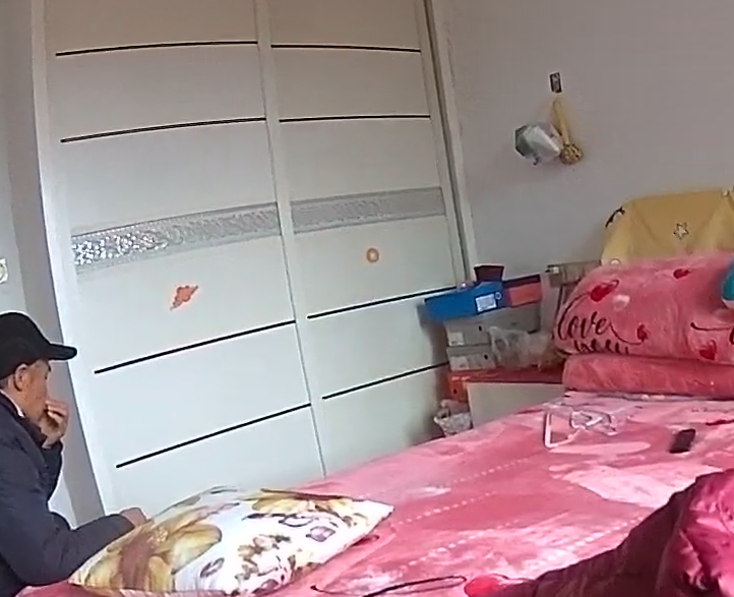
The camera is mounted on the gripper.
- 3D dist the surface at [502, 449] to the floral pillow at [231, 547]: 2.4 feet
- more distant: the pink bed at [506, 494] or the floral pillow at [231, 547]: the pink bed
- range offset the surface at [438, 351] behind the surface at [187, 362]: 1.7 feet
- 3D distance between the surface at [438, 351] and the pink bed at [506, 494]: 5.7 feet
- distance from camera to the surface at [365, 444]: 8.8 feet
